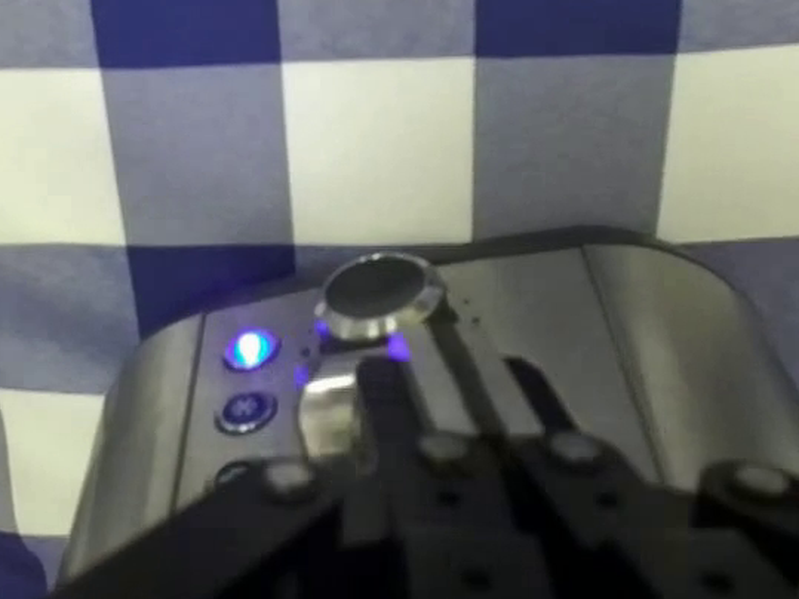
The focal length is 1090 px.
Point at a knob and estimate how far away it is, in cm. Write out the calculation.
Pixel: (386, 291)
Endpoints: (320, 321), (434, 268)
Span in pixels = √((434 − 320)² + (321 − 268)²) = 126 px
True span ≈ 2.4 cm
Distance = focal length × true span ÷ span in pixels = 1090 × 2.4 ÷ 126 = 20.8 cm
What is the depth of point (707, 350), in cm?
19.2
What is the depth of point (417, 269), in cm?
20.3
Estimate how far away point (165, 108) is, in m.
0.24
